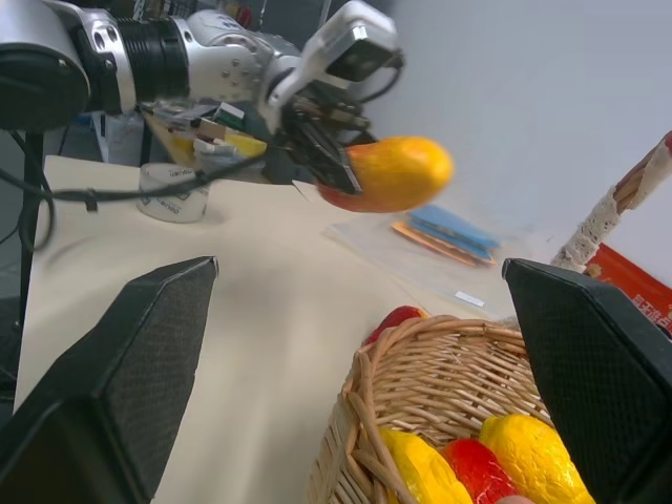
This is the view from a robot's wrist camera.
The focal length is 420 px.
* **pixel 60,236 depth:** 38 centimeters
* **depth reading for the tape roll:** 48 centimeters
